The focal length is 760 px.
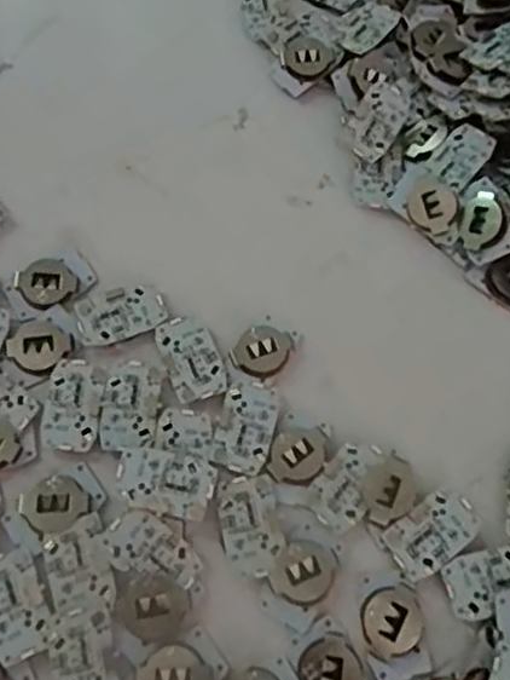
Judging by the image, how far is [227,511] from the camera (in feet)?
0.791

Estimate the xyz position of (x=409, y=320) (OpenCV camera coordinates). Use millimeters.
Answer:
(54, -8, 272)

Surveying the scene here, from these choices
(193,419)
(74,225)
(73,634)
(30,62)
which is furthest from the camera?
(30,62)

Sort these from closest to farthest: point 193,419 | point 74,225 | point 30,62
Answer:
point 193,419
point 74,225
point 30,62

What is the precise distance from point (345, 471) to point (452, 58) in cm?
15.8

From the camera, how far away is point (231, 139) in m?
0.296

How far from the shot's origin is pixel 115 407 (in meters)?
0.250

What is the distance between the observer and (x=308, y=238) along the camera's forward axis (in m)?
0.281

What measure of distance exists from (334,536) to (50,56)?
21.8cm

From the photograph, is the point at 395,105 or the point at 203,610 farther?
the point at 395,105

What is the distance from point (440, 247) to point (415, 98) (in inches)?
2.43

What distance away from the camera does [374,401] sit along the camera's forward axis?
261 millimetres

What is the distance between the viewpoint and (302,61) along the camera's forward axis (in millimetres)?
298

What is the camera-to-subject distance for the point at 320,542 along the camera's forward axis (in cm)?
24.2

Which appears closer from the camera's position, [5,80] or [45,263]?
[45,263]

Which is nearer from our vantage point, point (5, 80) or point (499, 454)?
point (499, 454)

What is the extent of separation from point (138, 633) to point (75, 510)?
0.040 metres

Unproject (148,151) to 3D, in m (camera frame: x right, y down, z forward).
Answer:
(-0.042, -0.074, 0.292)

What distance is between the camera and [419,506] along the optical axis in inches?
9.60

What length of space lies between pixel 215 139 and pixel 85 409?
118 mm

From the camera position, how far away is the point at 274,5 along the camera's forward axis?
0.313 meters

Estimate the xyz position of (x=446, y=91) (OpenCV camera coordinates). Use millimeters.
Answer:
(72, -94, 281)

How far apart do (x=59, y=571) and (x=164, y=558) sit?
31mm
